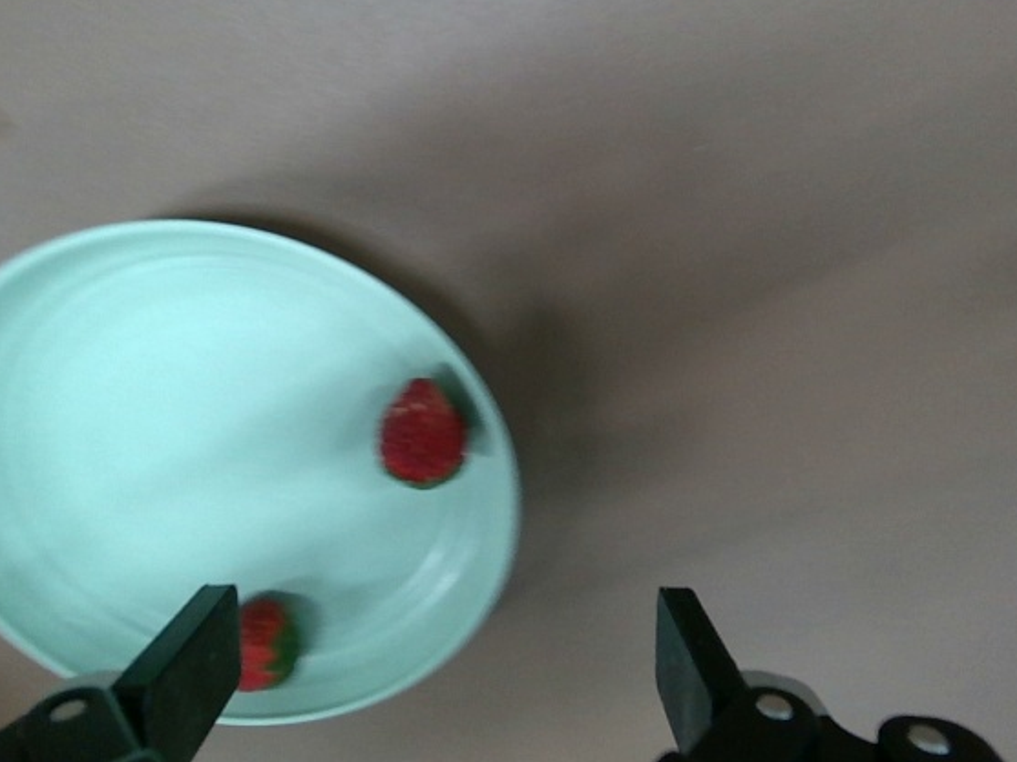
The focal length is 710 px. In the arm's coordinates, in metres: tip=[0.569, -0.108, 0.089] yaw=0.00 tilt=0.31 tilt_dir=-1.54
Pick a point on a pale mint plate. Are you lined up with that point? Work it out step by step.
Pale mint plate: pixel (146, 408)
Where the gripper would land: (460, 444)
Error right in the picture ~ -0.110 m
Error up in the picture ~ 0.004 m
Picture right, in the arm's axes = (cos(yaw), sin(yaw)) = (cos(0.00), sin(0.00)) = (1.000, 0.000)
Picture up, in the arm's axes = (-sin(yaw), cos(yaw)) = (0.000, 1.000)
Move = error right * picture right + error up * picture up = -0.110 * (1.000, 0.000) + 0.004 * (0.000, 1.000) = (-0.110, 0.004) m
New position = tip + move = (0.569, -0.108) + (-0.110, 0.004) = (0.459, -0.104) m
Length of the move = sqrt((-0.110)**2 + 0.004**2) = 0.110 m
Lined up (within 0.02 m)? 0.110 >= 0.02, so no
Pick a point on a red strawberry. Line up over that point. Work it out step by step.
Red strawberry: pixel (422, 428)
Where the gripper would land: (460, 444)
Error right in the picture ~ -0.012 m
Error up in the picture ~ 0.006 m
Picture right, in the arm's axes = (cos(yaw), sin(yaw)) = (cos(0.00), sin(0.00)) = (1.000, 0.000)
Picture up, in the arm's axes = (-sin(yaw), cos(yaw)) = (0.000, 1.000)
Move = error right * picture right + error up * picture up = -0.012 * (1.000, 0.000) + 0.006 * (0.000, 1.000) = (-0.012, 0.006) m
New position = tip + move = (0.569, -0.108) + (-0.012, 0.006) = (0.557, -0.102) m
Length of the move = sqrt((-0.012)**2 + 0.006**2) = 0.013 m
Lined up to begin with (within 0.02 m)? 0.013 < 0.02, so yes
